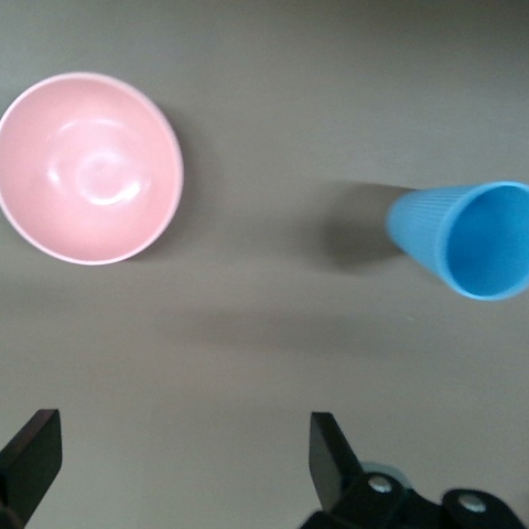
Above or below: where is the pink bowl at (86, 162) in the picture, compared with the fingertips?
Above
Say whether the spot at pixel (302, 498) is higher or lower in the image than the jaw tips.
Lower
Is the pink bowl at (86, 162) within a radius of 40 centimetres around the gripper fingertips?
Yes
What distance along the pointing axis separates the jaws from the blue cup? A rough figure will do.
Approximately 19 centimetres
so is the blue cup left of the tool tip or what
No
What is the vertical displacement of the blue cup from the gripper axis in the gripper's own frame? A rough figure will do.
Up 6 centimetres
